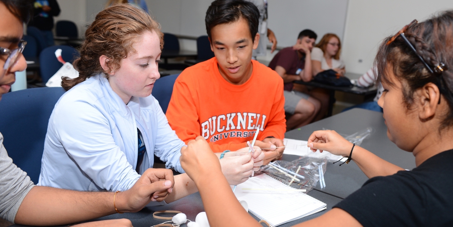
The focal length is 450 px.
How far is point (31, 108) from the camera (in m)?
1.169
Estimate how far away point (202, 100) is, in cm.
146.6
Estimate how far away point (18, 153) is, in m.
1.143
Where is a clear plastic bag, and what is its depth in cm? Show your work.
Position in the image: (304, 171)
Endpoints: (259, 172), (325, 171)
Apparent span = sqrt((325 - 259)^2 + (172 - 171)^2) = 66 px
Real span: about 18.2 cm
Distance from the camera = focal length * real span / apparent span = 450 * 18.2 / 66 = 124.1 cm
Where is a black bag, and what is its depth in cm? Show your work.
Position in the image: (332, 79)
Endpoints: (315, 76), (352, 84)
Apparent span = sqrt((352 - 315)^2 + (84 - 76)^2) = 38 px
Real span: about 25.4 cm
Distance from the camera = focal length * real span / apparent span = 450 * 25.4 / 38 = 300.8 cm
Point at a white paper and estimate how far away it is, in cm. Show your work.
Position in the image: (306, 150)
Endpoints: (283, 143), (339, 159)
Apparent span = sqrt((339 - 283)^2 + (159 - 143)^2) = 58 px
Real span: about 18.3 cm
Distance from the camera = focal length * real span / apparent span = 450 * 18.3 / 58 = 142.0 cm
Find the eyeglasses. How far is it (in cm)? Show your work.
Position in the image: (401, 34)
Endpoints: (398, 31), (441, 72)
Apparent span = sqrt((441 - 398)^2 + (72 - 31)^2) = 59 px
Real span: about 10.8 cm
Distance from the camera = focal length * real span / apparent span = 450 * 10.8 / 59 = 82.4 cm
